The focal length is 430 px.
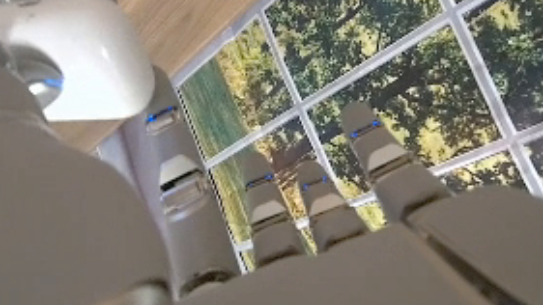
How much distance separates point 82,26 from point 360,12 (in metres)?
0.412

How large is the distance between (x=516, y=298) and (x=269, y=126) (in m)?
0.528

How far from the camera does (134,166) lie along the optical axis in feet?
2.473

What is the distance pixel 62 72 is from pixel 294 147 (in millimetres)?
450

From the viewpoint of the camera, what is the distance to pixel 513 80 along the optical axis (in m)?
0.427

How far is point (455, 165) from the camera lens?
46.7 cm

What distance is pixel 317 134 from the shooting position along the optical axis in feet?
1.801

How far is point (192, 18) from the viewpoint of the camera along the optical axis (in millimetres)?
530

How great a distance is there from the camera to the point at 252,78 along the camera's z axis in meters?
0.589

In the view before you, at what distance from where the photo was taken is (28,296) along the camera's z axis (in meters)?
0.042

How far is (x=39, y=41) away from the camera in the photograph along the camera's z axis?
0.125 m

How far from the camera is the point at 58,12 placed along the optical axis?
12.6 cm

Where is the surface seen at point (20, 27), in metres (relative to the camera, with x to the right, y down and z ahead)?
(-0.076, -0.035, 0.124)

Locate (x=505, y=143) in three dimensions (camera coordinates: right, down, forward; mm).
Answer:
(223, -8, 438)

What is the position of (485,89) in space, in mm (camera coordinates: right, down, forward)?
(206, -56, 440)

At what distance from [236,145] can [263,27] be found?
0.157 metres
